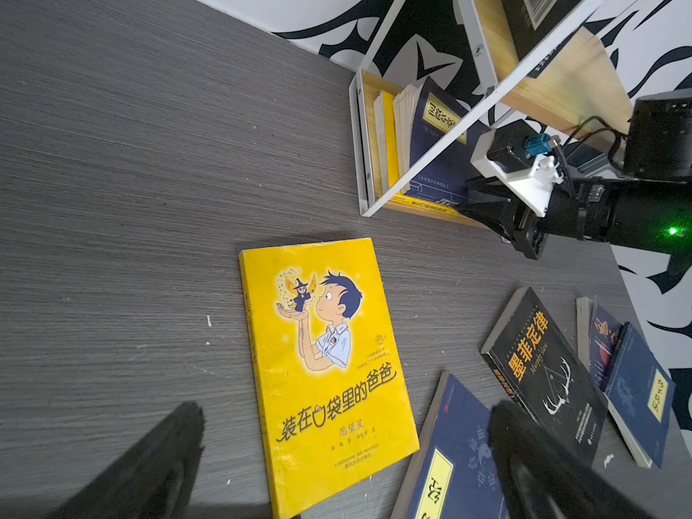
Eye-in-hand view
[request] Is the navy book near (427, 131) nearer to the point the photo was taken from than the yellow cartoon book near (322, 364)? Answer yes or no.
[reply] No.
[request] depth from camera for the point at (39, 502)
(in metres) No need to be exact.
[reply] About 0.19 metres.
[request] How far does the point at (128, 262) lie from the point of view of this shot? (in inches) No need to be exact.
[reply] About 10 inches.
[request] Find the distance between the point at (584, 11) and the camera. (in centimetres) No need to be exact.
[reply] About 16 centimetres.
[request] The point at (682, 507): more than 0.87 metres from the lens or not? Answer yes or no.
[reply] No.
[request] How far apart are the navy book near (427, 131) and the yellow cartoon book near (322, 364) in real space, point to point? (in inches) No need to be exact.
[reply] About 11 inches.
